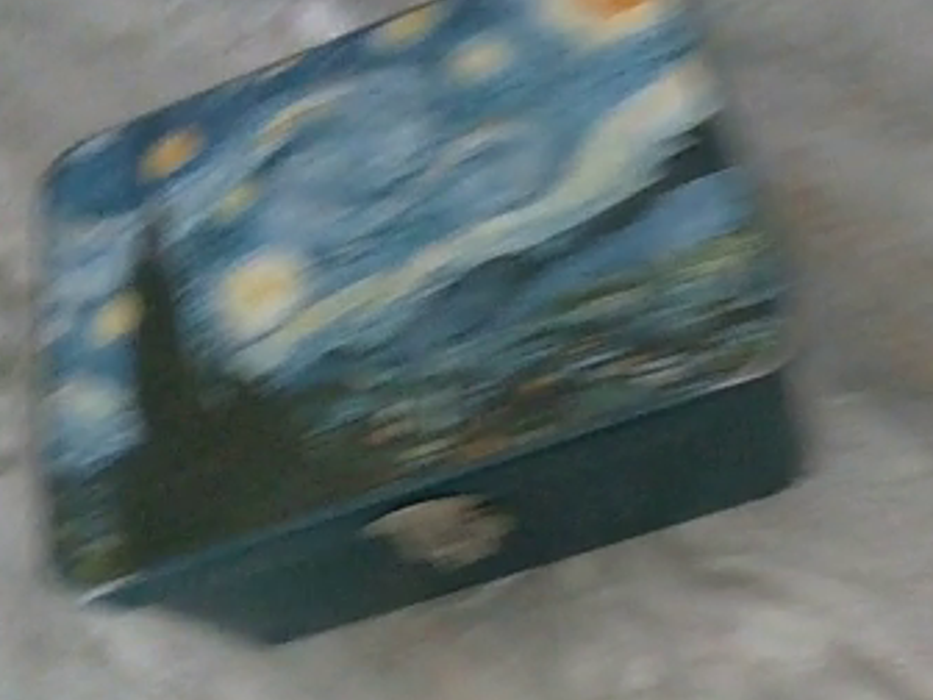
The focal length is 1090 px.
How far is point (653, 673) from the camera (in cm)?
27.2
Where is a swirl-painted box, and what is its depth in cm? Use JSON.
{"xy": [415, 312], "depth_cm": 23.9}
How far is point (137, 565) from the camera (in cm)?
23.3
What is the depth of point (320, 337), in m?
0.243
